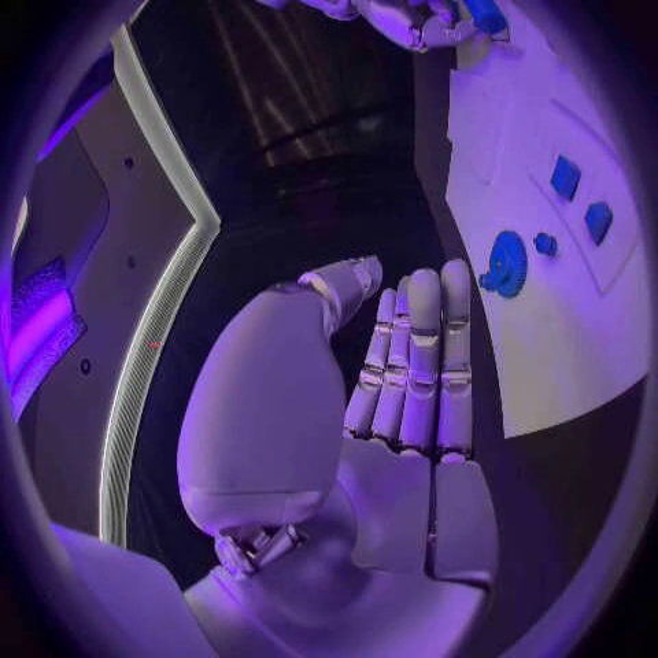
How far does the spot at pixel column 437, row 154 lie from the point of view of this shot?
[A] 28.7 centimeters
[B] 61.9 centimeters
A
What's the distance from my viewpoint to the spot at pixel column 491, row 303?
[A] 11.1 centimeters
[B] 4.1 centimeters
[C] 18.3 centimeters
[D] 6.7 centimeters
C
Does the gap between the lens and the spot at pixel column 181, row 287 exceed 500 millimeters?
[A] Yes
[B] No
A
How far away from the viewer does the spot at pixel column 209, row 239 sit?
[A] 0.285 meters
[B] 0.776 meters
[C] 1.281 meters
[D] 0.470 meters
C
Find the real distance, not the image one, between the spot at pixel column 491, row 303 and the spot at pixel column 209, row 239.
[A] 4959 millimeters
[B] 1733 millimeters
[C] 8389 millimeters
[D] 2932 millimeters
B
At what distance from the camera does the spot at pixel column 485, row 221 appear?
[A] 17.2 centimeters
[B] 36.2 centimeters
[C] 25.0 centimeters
A
